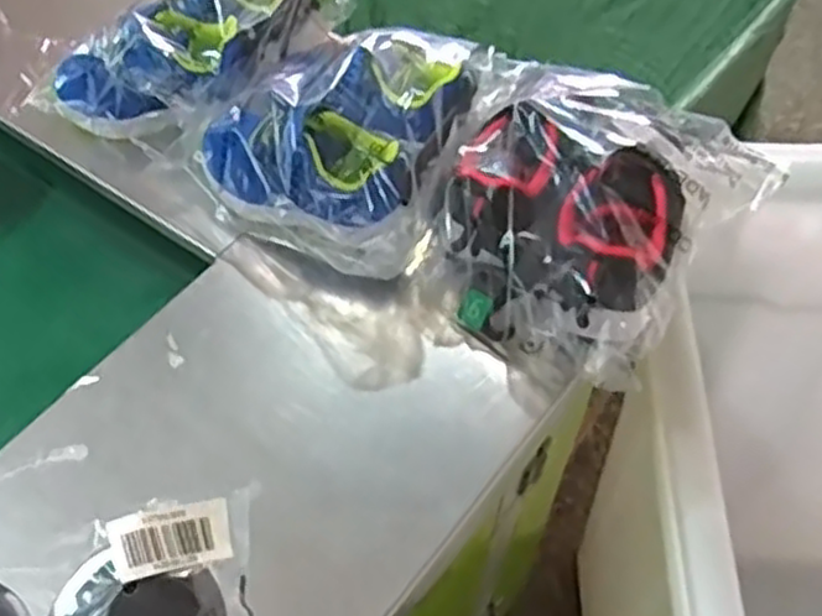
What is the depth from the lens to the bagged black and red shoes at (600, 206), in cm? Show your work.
Edges: (656, 92), (494, 355)
Physical span parallel to the image plane ≈ 19.9 cm
Span in the image = √((656 - 494)² + (355 - 92)²) = 309 px
Focal length ≈ 850 px
Distance from the camera = focal length · physical span / span in the image = 850 · 19.9 / 309 = 54.7 cm
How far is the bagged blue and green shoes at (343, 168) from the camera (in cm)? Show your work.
Edges: (408, 28), (313, 258)
Physical span parallel to the image plane ≈ 17.1 cm
Span in the image = √((408 - 313)² + (258 - 28)²) = 249 px
Distance from the camera = focal length · physical span / span in the image = 850 · 17.1 / 249 = 58.4 cm
